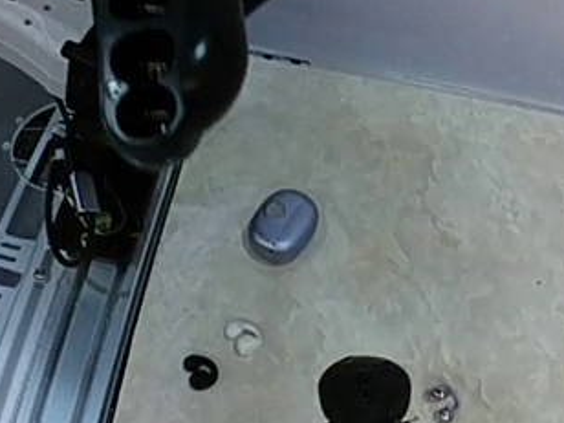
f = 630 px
Query: Is point (447, 218) nearer the camera than point (57, 81), or is it the reverse? Reply in plain English.
Result: Comparing point (447, 218) with point (57, 81), the nearer to the camera is point (57, 81).
Query: Checking: how far is point (405, 162) from my camera right now, in centimeters? Reply in plain English.
Result: Measured from the camera, point (405, 162) is 56 centimetres away.
Query: which is deeper point (86, 99) or point (185, 195)
Reply in plain English.
Result: Depth comparison of point (86, 99) and point (185, 195): the farther is point (185, 195).
Query: I'd like the distance from the camera to point (154, 400). I need it in centimeters. Reply in plain English.
Result: The camera is separated from point (154, 400) by 43 centimetres.
Query: How far are point (185, 195) and point (427, 312) from each other, in centimeters? Reply in plain English.
Result: In the real scene, point (185, 195) and point (427, 312) are separated by 22 centimetres, point to point.
Query: What's the distance from my viewpoint to point (427, 312), in centimeters? Reply in plain English.
Result: The picture puts point (427, 312) at a depth of 48 centimetres.
Query: From point (57, 81), how far is point (86, 99), in centimeters? Reply in plain English.
Result: Point (57, 81) and point (86, 99) sit about 3 centimetres from each other.
